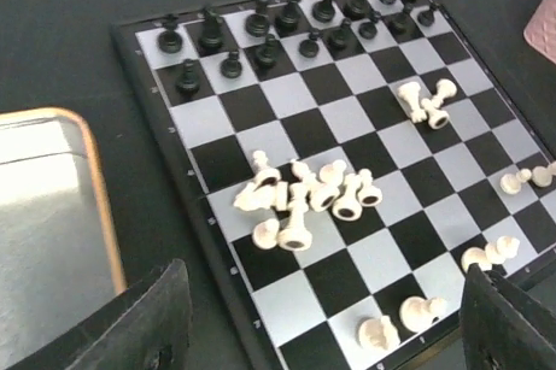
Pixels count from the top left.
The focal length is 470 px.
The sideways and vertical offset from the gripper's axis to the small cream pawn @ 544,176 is 16.0 cm right and 11.1 cm down.
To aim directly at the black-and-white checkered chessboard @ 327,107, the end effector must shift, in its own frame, down.
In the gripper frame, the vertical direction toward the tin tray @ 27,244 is down.
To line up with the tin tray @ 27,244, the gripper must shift left.
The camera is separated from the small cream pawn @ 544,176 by 35.2 cm.
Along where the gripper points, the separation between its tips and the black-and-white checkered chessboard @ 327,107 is 23.9 cm.
